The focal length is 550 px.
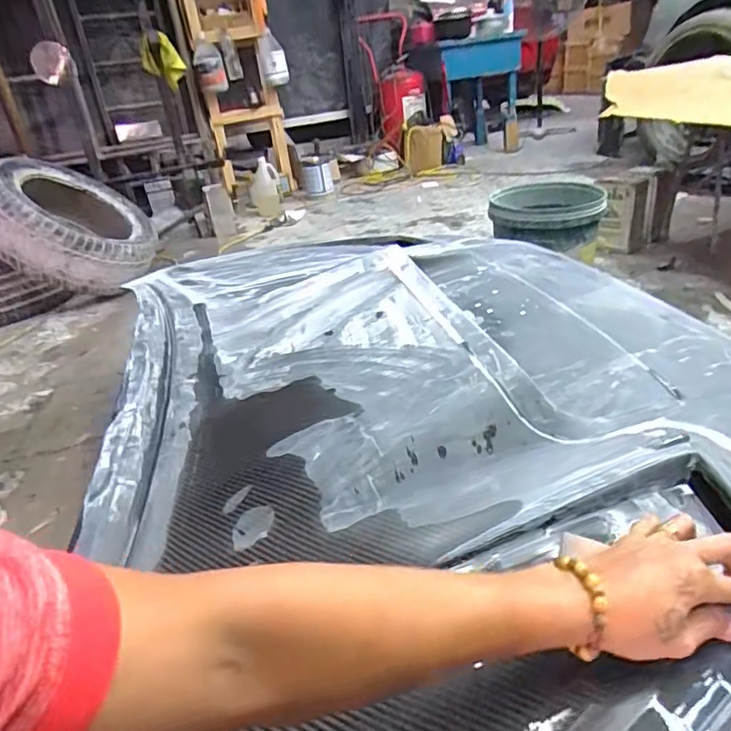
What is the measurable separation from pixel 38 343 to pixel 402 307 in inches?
58.40

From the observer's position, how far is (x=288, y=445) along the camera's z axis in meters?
0.63

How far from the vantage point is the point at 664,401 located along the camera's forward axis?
63.6 cm

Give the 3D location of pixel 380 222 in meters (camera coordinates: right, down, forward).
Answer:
(0.069, -0.671, 2.606)

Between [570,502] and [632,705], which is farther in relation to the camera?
[570,502]

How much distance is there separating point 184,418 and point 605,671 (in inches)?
21.69

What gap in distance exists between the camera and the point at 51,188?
2.08 metres

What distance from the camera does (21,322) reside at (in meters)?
1.97

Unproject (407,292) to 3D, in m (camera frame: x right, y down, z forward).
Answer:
(0.063, -0.110, 0.839)

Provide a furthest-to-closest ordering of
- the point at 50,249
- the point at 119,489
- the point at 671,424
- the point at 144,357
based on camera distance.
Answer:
the point at 50,249 > the point at 144,357 > the point at 119,489 > the point at 671,424

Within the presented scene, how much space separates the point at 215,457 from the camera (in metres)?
0.66

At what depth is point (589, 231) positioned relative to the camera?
4.709ft

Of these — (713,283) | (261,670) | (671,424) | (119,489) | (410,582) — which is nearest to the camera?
(261,670)

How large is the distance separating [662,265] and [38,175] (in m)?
2.17

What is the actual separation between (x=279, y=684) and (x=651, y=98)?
1888mm

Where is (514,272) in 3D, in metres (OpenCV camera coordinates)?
(0.281, -0.176, 1.044)

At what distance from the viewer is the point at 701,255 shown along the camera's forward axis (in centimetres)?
175.4

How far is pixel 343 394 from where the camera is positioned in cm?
67.4

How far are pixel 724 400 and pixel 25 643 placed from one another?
689 millimetres

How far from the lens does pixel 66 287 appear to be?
1954 mm

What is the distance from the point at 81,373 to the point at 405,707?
150.7 centimetres

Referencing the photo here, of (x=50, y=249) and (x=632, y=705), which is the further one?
(x=50, y=249)
